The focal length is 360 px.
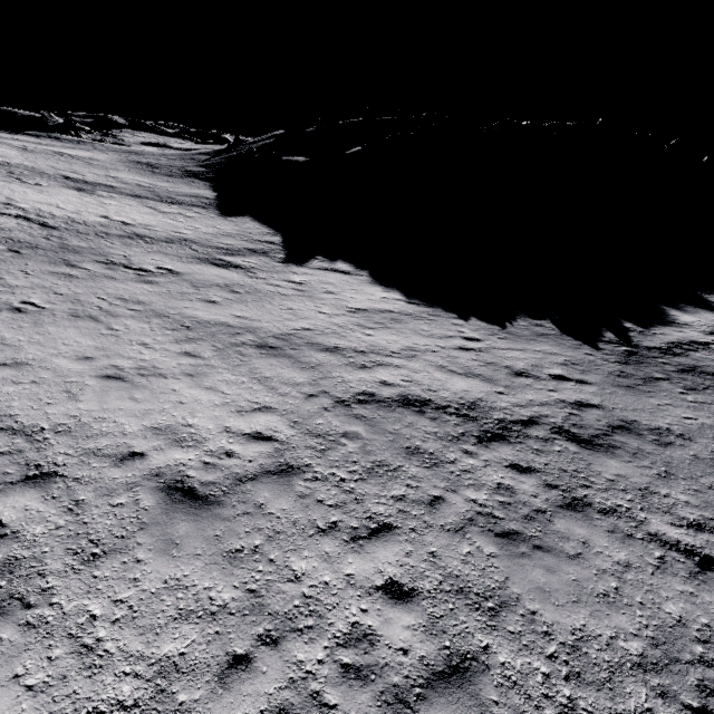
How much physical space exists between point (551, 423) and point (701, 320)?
1440cm

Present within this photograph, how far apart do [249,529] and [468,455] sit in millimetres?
4932

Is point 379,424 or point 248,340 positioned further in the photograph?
point 248,340

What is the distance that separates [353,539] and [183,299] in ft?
37.6

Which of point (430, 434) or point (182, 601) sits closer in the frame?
point (182, 601)

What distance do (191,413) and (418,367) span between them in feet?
22.3

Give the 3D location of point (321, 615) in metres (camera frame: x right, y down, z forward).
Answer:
(-0.48, 3.56, 4.92)

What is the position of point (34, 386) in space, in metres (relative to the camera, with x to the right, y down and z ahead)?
(-7.14, 0.65, 7.89)

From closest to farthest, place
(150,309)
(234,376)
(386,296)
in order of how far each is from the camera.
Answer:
(234,376) → (150,309) → (386,296)

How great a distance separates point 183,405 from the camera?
831 cm

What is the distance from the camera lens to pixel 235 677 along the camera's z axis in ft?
13.7

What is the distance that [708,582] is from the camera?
6027mm

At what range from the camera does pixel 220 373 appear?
980cm

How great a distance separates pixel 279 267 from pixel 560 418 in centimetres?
1553

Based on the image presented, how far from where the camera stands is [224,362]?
10.4 metres

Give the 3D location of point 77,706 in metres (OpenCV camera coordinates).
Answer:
(-2.94, 3.68, 3.76)

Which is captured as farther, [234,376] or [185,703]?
[234,376]

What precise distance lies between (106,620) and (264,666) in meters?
2.07

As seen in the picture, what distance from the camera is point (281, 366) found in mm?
10578

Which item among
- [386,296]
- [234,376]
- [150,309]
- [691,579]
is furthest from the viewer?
[386,296]

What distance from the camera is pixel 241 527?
5879 millimetres

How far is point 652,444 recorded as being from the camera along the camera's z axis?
9.16 m

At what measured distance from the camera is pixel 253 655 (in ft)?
14.4
